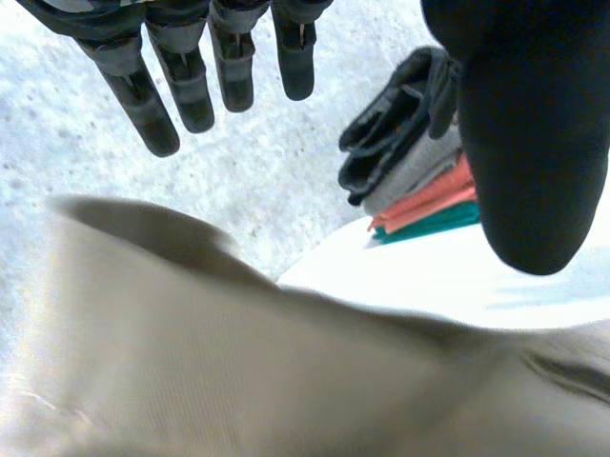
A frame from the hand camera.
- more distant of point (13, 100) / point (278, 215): Point (278, 215).
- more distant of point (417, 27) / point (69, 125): Point (417, 27).
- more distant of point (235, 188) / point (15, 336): Point (235, 188).
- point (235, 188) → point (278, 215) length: 0.11 metres.
